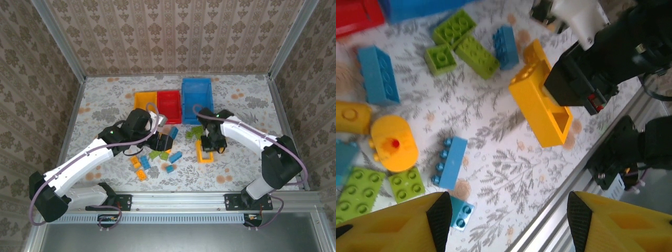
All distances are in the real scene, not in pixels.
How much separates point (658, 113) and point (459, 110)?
58.7cm

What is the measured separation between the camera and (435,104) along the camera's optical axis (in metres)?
0.280

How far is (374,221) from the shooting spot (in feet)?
0.215

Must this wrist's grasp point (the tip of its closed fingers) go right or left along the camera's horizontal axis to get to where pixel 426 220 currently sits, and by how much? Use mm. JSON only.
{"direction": "left", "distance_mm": 28}

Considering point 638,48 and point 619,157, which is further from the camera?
point 619,157

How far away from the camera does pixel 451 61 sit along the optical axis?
28.3 cm

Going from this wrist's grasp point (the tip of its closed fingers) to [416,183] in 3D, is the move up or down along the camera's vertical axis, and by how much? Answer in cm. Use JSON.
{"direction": "down", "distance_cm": 3.2}

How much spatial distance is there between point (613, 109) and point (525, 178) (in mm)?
296

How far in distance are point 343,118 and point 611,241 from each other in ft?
0.808

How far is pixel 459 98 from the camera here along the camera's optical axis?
299 millimetres

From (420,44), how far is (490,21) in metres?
0.133

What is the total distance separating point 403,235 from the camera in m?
0.057

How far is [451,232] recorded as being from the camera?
0.860 ft

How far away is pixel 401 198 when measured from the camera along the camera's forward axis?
0.733 feet

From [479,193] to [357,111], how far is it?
180mm

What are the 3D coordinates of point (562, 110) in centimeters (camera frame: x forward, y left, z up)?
(28.8, -8.0, 2.2)

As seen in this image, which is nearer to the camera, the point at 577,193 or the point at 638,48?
the point at 577,193

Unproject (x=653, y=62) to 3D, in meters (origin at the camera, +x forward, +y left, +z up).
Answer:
(0.169, -0.123, 0.053)

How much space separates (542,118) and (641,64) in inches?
4.39

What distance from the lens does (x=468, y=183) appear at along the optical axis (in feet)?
0.933

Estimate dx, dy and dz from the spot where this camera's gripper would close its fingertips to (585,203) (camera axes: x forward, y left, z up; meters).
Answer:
(-0.019, -0.028, 0.006)

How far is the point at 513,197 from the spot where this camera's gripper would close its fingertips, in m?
0.233

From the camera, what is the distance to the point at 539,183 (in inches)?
13.47

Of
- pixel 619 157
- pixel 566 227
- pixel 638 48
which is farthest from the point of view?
pixel 619 157

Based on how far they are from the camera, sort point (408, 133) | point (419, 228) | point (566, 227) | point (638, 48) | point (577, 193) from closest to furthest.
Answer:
point (419, 228) < point (577, 193) < point (638, 48) < point (408, 133) < point (566, 227)

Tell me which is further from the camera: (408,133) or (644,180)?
(644,180)

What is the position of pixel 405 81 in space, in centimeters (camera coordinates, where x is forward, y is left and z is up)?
(26.7, 13.1, 5.9)
